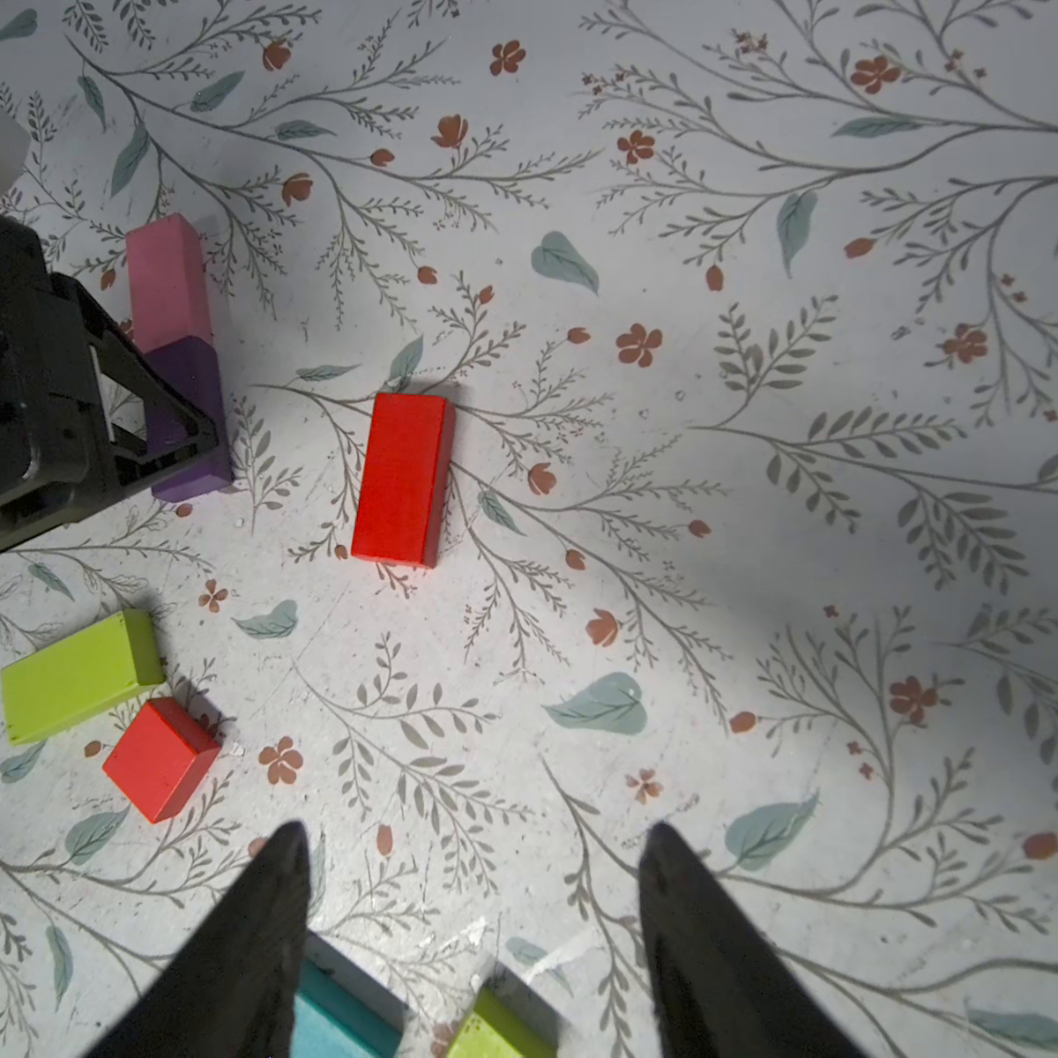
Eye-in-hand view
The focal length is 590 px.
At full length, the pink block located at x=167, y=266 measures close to 56 millimetres.
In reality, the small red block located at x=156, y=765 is 33 millimetres wide.
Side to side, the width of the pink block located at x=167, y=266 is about 32 millimetres.
